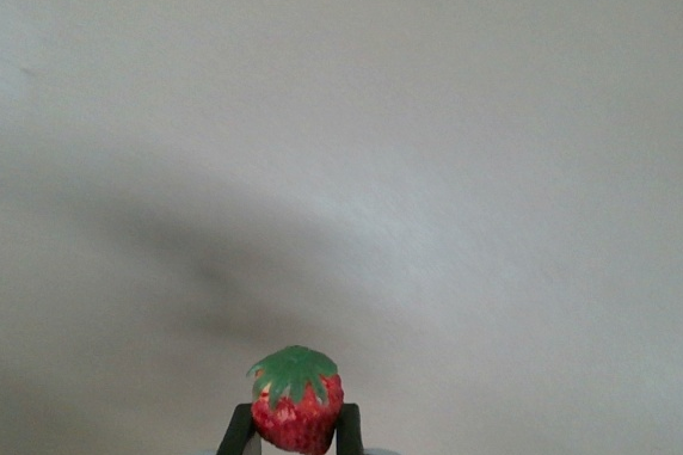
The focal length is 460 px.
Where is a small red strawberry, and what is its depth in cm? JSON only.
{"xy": [296, 387], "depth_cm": 13.9}
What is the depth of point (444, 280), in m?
0.301
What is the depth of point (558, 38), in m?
0.291
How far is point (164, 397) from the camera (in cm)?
30.0
